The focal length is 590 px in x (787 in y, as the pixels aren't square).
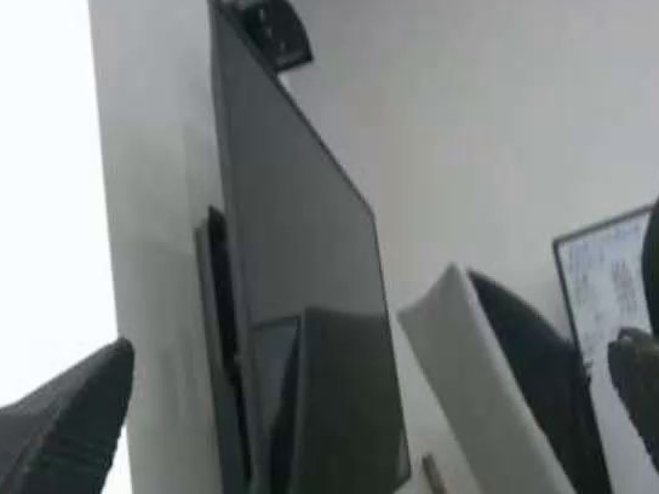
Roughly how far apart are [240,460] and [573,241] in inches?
82.53

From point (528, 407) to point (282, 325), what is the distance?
964 mm

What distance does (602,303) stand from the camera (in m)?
2.479

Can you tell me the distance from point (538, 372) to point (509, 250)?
4.025 feet

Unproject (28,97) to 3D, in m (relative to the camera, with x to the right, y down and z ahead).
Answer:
(-0.437, -0.162, 0.866)

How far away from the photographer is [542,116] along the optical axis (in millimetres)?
2797

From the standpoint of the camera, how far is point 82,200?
827 mm

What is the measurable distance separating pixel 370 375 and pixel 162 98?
0.584 meters

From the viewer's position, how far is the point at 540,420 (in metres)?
1.546

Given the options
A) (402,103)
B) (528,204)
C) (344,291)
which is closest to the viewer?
(344,291)

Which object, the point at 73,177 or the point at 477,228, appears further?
the point at 477,228

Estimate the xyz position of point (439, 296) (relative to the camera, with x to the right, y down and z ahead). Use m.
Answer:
(0.309, 0.106, 1.674)

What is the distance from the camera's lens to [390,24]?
10.342ft

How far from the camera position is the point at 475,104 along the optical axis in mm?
2926

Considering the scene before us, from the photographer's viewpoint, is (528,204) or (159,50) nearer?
(159,50)

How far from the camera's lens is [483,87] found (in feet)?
9.577

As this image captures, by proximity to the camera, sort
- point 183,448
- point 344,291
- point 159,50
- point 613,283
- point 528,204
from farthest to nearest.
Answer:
point 528,204 → point 613,283 → point 344,291 → point 159,50 → point 183,448

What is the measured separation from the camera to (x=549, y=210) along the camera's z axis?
8.996 feet

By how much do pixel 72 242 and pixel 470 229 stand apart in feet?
7.539

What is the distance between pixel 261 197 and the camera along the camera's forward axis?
2.647 ft

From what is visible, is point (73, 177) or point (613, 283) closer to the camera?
point (73, 177)

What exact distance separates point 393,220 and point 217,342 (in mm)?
2231

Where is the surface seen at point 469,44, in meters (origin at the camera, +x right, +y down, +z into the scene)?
(0.690, -0.744, 2.974)
